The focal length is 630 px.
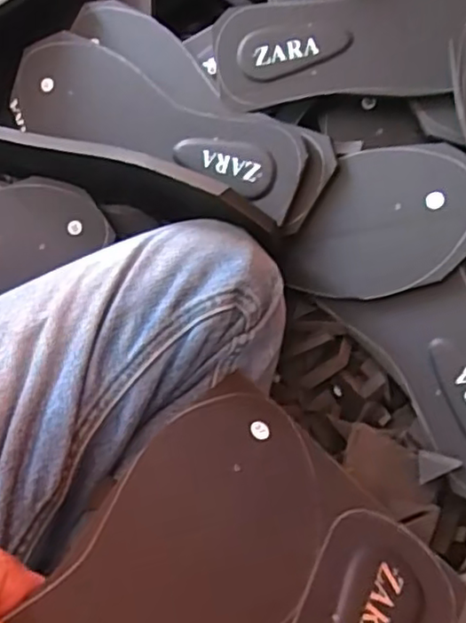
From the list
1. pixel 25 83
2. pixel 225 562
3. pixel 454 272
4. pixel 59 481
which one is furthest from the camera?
pixel 25 83

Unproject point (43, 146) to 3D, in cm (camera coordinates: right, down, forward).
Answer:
(-12.9, -11.2, 41.4)

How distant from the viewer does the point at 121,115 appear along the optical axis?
0.468 m

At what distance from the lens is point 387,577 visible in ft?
1.118

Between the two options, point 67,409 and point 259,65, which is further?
point 259,65

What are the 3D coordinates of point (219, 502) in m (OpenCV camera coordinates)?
(-0.007, 0.093, 0.329)

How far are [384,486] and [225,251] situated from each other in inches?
6.73

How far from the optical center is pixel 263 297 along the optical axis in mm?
389

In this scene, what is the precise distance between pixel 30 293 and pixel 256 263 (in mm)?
141

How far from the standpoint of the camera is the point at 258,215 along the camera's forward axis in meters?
0.393

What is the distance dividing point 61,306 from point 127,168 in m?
0.095

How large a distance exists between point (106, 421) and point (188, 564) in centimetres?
9.6

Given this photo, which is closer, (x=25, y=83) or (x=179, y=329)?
(x=179, y=329)

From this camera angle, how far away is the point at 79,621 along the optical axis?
263 millimetres

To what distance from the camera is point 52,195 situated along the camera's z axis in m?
0.468

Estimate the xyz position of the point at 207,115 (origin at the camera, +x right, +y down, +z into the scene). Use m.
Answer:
(-0.019, -0.143, 0.447)

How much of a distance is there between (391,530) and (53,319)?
0.220 metres

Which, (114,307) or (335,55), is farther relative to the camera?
(335,55)

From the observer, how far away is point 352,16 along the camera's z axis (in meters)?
0.415

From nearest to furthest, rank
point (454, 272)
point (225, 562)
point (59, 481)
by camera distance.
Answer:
point (225, 562), point (59, 481), point (454, 272)

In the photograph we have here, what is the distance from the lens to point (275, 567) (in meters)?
0.321

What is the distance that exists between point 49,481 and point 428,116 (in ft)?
1.078

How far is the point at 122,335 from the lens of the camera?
36.4cm
